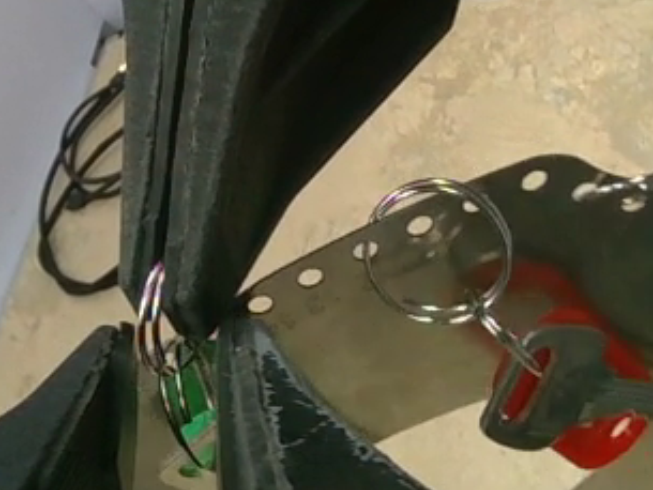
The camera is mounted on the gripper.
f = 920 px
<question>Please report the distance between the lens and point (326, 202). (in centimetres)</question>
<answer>Approx. 63.7 centimetres</answer>
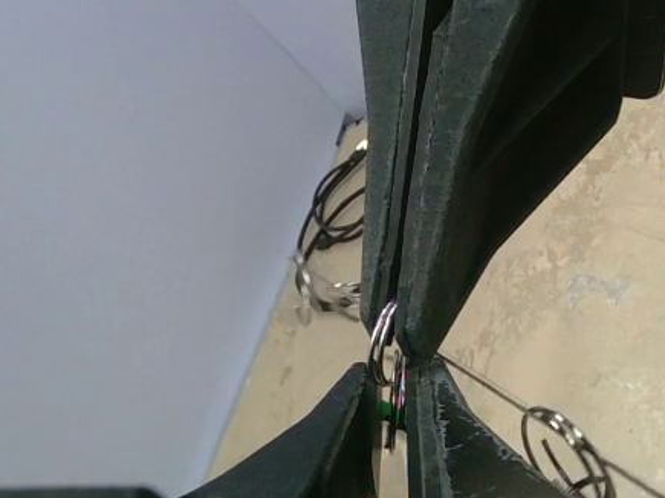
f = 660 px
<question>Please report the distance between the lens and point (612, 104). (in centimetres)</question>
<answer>Approx. 14.3 centimetres</answer>
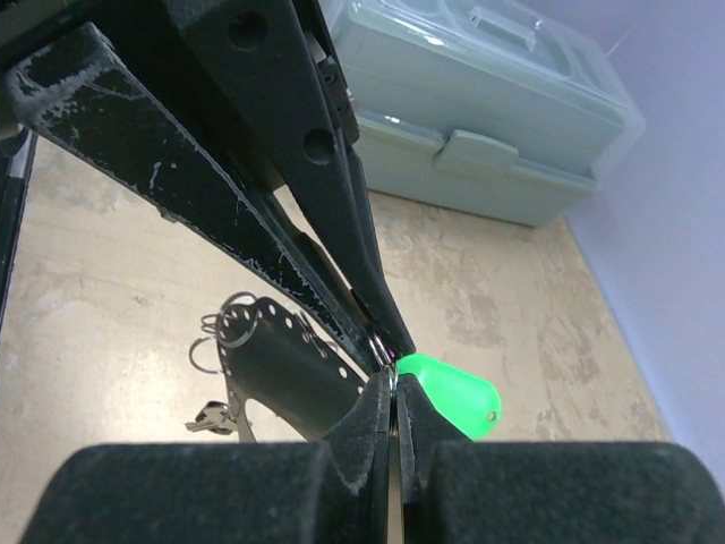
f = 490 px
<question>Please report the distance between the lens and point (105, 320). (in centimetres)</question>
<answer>Approx. 41.8 centimetres</answer>
